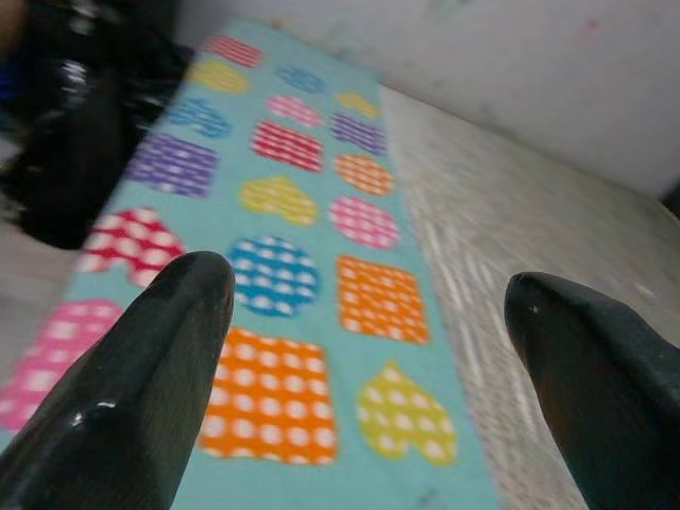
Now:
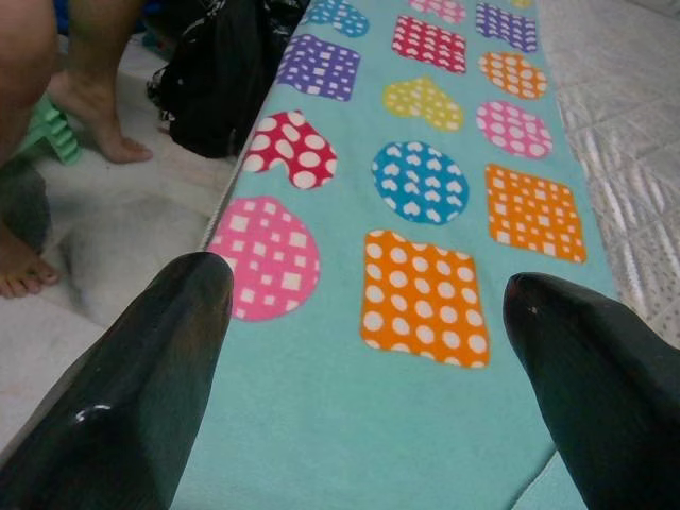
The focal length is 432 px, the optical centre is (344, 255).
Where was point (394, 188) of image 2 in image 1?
[245, 282]
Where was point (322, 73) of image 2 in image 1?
[178, 171]
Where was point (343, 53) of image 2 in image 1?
[202, 152]
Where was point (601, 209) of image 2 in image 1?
[442, 292]
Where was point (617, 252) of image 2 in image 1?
[456, 330]
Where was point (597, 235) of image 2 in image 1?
[438, 316]
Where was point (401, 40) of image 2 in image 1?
[260, 142]
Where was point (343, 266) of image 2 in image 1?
hidden
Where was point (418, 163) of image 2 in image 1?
[271, 256]
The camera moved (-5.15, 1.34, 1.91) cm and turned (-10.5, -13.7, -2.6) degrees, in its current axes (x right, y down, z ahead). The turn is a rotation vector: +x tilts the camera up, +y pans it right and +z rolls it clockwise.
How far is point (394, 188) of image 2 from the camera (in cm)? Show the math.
Match in image 1: (245, 282)
Lens distortion: small
Corrected for the turn = (245, 282) rotated by (10.5, 13.7, 2.6) degrees = (351, 200)
Shift in x = 351 - 394 = -43 px
Pixels from centre = 351 - 344 = 7 px
Depth = (focal length * move right - pixels from centre * move ahead) / shift = (432 * (-5.15) - 7 * 1.91) / (-43) = (-2224.8 - 13.37) / (-43) = -2238.17 / (-43) = 52.1 cm
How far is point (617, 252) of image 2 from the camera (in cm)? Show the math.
Match in image 1: (456, 330)
Lens distortion: small
Corrected for the turn = (456, 330) rotated by (10.5, 13.7, 2.6) degrees = (571, 261)
Shift in x = 571 - 617 = -46 px
Pixels from centre = 571 - 344 = 227 px
Depth = (focal length * move right - pixels from centre * move ahead) / shift = (432 * (-5.15) - 227 * 1.91) / (-46) = (-2224.8 - 433.57) / (-46) = -2658.37 / (-46) = 57.8 cm
